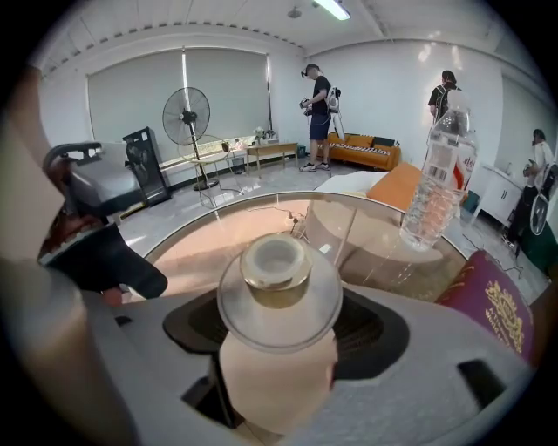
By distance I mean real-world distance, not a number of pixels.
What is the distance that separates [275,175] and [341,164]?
1.540 metres

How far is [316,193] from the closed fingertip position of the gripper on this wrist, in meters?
0.278

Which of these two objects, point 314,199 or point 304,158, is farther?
point 304,158

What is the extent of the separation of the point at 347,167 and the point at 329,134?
109.4 centimetres

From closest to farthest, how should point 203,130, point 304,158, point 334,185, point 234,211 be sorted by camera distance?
point 234,211 < point 334,185 < point 203,130 < point 304,158

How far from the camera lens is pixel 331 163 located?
2652mm

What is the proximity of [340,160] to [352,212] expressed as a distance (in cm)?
297.3

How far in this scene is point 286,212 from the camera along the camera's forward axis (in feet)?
1.137

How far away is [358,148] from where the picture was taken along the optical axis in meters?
2.098

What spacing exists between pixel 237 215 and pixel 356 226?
0.316 meters

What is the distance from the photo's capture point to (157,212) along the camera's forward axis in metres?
1.393

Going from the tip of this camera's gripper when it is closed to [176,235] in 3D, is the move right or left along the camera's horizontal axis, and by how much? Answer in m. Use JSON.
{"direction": "left", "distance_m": 0.200}

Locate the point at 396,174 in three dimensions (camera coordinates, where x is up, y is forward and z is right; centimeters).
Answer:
(30.1, 68.9, 77.4)

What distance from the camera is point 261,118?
2640 mm

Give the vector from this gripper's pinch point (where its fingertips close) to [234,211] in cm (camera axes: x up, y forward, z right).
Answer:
(7.3, 19.6, -10.1)

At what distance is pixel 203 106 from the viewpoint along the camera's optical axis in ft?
4.297

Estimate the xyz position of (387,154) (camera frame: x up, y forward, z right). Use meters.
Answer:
(1.086, 1.710, 1.786)

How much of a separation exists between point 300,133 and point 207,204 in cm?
304.8

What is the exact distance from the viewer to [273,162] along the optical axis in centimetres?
302.1

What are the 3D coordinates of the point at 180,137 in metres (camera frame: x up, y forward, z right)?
(1.305, 1.588, -1.574)

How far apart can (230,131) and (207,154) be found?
0.701 meters

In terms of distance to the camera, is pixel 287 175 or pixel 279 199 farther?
pixel 287 175

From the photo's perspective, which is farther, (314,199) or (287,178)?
(287,178)

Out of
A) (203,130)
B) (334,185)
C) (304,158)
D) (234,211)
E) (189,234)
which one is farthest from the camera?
(304,158)

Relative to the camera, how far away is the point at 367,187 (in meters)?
0.900

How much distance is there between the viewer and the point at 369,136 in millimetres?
2142
